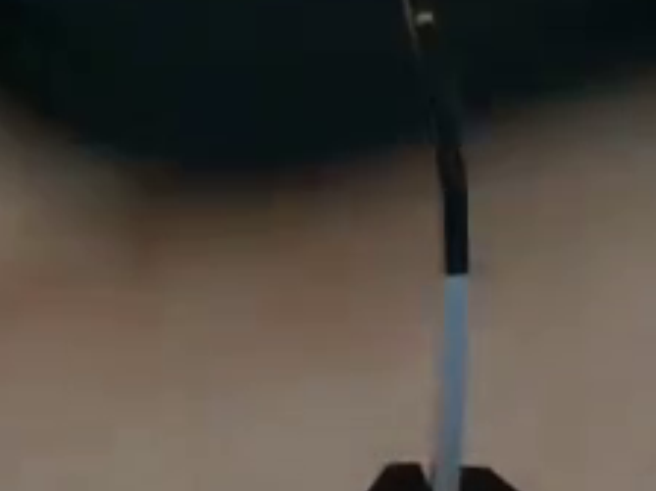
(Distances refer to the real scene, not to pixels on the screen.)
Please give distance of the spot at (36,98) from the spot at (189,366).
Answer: 5.9 centimetres.
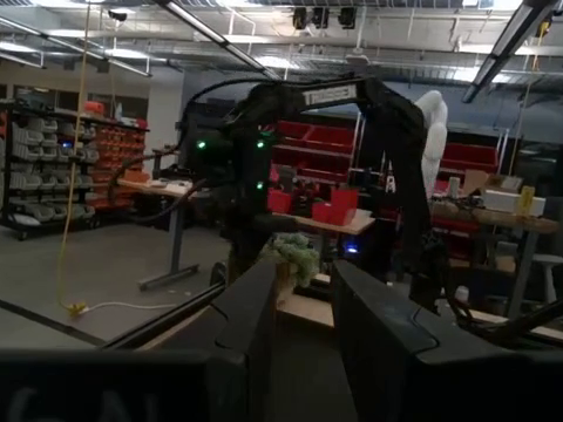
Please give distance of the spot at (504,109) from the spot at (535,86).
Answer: 39.8 centimetres.
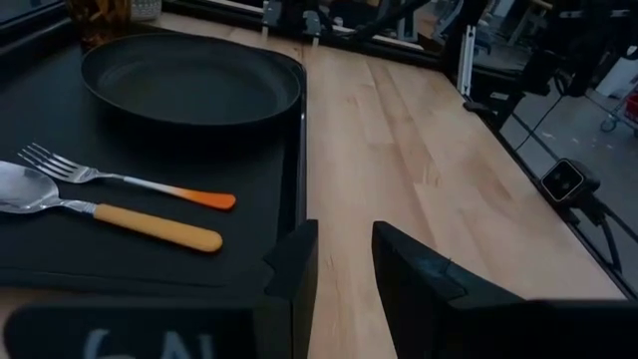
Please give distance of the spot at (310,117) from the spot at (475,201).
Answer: 24.0 centimetres.
